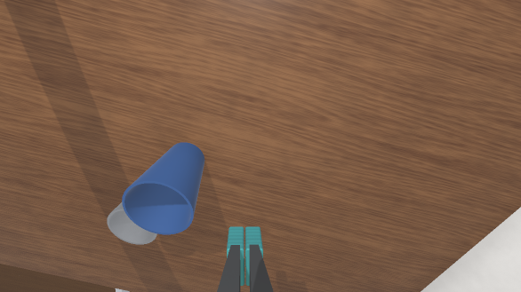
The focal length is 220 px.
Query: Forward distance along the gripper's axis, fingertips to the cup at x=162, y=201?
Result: Around 0.182 meters.
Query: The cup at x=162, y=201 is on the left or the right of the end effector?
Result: Left.
